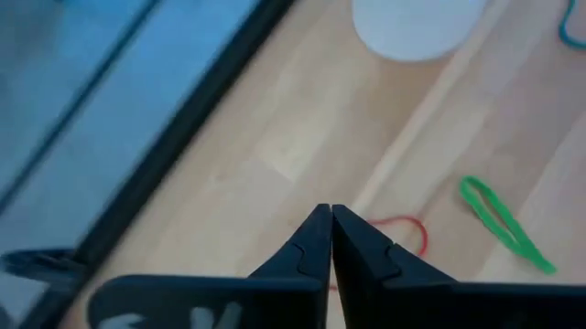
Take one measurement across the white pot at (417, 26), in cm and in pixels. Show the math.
Physical size ≈ 9.0 cm
Opposite edges: (355, 30), (470, 30)
Size in pixels = 470 - 355 = 115 px
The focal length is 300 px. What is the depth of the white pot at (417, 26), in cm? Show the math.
Depth = focal length × physical size / size in pixels = 300 × 9.0 / 115 = 23.5 cm
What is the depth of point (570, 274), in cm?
18.4
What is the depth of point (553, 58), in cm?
21.6
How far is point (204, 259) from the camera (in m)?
0.24
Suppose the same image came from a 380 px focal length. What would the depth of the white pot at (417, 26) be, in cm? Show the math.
Depth = focal length × physical size / size in pixels = 380 × 9.0 / 115 = 29.7 cm
